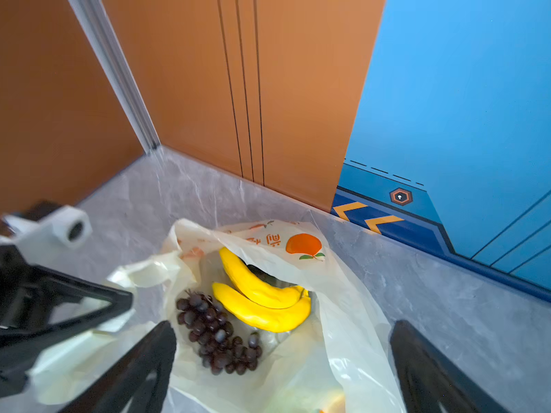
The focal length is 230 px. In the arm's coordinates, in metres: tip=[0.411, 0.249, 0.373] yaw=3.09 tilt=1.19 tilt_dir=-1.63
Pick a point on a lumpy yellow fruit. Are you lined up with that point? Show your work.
Lumpy yellow fruit: pixel (277, 320)
Going straight down, the gripper lands at: (278, 394)
Error right in the picture ≈ -0.004 m
Error up in the picture ≈ 0.095 m
Picture right, in the arm's axes = (cos(yaw), sin(yaw)) = (cos(3.09), sin(3.09)) = (-0.999, 0.052)
Picture up, in the arm's axes = (-sin(yaw), cos(yaw)) = (-0.052, -0.999)
Move = error right * picture right + error up * picture up = -0.004 * (-0.999, 0.052) + 0.095 * (-0.052, -0.999) = (-0.001, -0.095) m
Goal = tip + move = (0.411, 0.249) + (-0.001, -0.095) = (0.410, 0.154) m
Distance to move = sqrt((-0.001)^2 + (-0.095)^2) = 0.095 m
Lined up (within 0.02 m)? 0.095 >= 0.02, so no
